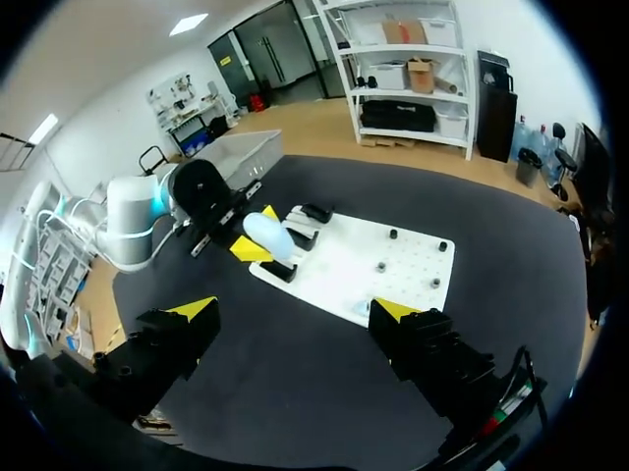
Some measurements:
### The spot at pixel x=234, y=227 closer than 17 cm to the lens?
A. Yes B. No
B.

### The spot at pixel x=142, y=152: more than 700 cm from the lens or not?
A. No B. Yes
A.

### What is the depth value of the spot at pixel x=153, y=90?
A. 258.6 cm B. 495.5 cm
A.

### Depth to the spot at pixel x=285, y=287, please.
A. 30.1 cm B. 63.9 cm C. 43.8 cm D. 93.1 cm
A.

